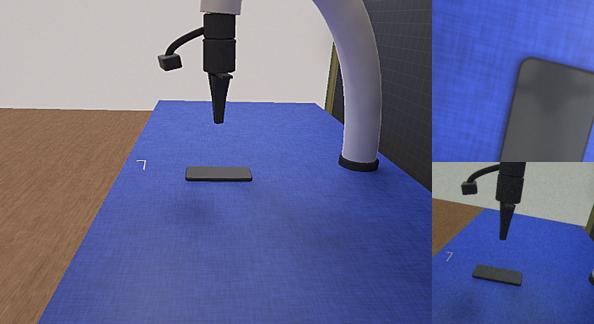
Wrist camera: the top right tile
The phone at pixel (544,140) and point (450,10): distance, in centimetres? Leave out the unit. 12.7
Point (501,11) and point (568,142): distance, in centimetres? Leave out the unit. 11.7
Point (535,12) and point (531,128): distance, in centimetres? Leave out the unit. 9.3
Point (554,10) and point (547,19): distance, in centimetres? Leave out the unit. 0.9
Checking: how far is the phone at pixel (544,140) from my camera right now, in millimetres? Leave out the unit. 230
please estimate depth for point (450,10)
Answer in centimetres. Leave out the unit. 23.2
